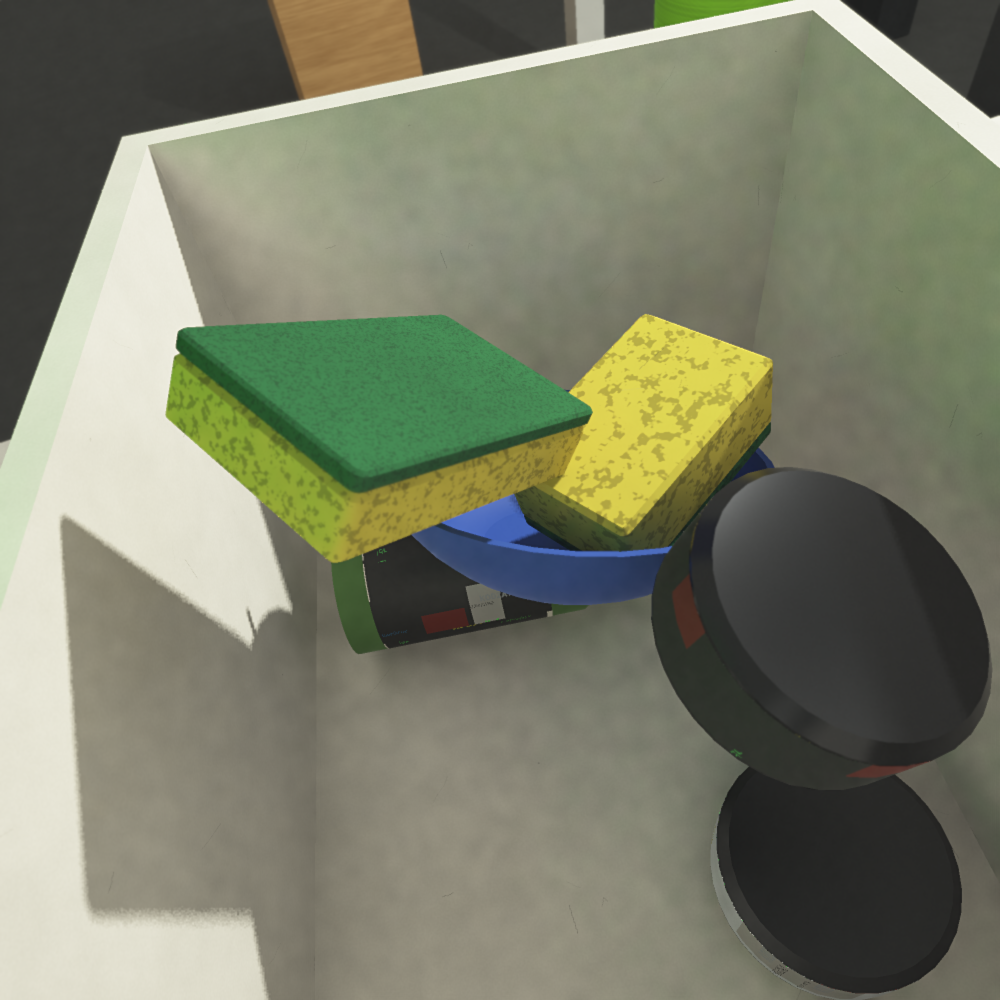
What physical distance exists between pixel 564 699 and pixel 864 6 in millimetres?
2568

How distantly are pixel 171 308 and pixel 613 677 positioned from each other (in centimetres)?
25.7

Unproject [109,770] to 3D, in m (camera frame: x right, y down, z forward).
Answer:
(-0.101, 0.070, 0.192)

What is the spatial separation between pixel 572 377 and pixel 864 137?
7.54 inches

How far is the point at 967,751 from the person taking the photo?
29.7 centimetres

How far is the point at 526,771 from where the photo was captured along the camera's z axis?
34.3 cm

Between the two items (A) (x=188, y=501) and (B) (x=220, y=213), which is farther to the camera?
(B) (x=220, y=213)

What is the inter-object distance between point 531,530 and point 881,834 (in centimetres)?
17.7

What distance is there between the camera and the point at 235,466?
183 mm

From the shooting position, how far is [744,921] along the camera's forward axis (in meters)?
0.269

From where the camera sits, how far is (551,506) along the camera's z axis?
261 millimetres

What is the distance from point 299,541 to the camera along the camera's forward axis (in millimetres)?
405

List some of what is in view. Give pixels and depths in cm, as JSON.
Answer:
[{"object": "sponge", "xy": [654, 439], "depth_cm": 25.3}]

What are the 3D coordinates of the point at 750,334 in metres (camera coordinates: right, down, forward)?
(0.145, -0.095, 0.430)

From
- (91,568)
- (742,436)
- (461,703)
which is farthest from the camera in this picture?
(461,703)

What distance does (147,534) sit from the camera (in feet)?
0.778

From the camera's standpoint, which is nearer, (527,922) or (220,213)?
(527,922)

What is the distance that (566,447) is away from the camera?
0.790 feet
